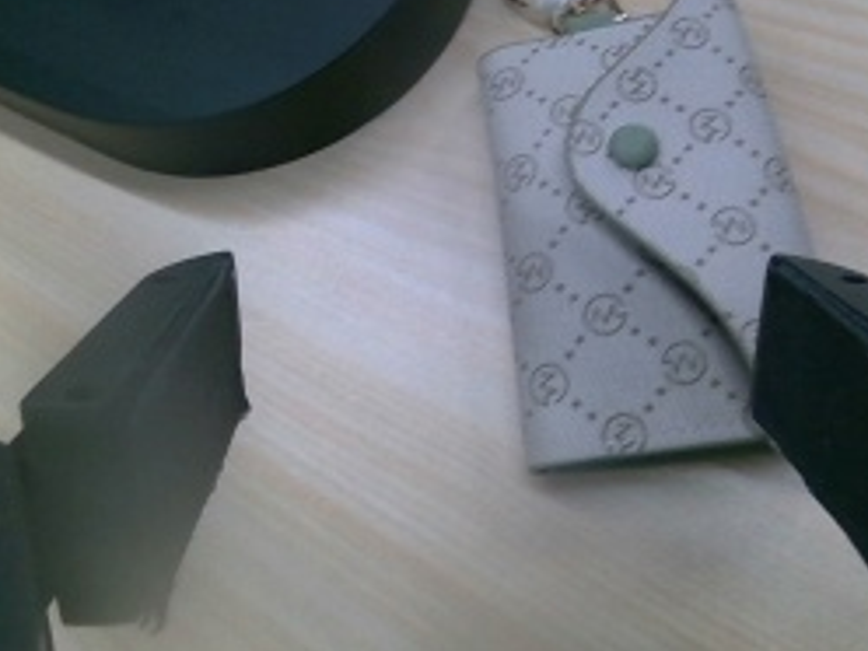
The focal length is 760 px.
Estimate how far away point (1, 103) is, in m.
0.24
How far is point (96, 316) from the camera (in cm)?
20.5
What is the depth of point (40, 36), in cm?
24.6
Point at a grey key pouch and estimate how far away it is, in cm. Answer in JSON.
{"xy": [635, 267], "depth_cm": 15.8}
